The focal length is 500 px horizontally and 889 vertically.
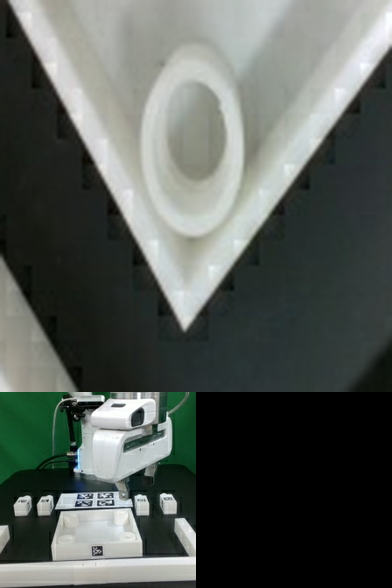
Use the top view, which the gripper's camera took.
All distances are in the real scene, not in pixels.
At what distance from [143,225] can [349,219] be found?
8.6 cm

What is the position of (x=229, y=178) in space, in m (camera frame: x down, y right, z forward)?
(-0.004, 0.012, 0.187)

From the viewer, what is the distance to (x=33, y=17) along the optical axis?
0.17m

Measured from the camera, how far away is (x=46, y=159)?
208mm

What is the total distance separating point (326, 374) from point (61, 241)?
0.389ft

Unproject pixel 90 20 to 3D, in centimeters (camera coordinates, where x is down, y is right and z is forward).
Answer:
(-3.9, -4.1, 20.0)

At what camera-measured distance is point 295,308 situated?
213mm

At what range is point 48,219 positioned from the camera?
0.694 ft

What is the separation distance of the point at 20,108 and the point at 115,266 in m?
0.05

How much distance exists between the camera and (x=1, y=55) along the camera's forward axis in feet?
0.66

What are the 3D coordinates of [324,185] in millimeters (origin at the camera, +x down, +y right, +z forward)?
(-3, 53, 205)

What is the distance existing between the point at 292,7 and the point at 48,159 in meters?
0.10

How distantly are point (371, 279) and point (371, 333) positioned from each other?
0.047ft

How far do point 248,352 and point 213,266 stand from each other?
3.7cm

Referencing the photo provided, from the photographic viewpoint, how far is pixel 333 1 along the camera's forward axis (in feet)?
0.64

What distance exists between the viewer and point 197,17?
199 mm

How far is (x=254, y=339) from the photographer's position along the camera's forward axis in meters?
0.22

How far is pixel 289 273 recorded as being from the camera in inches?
8.31
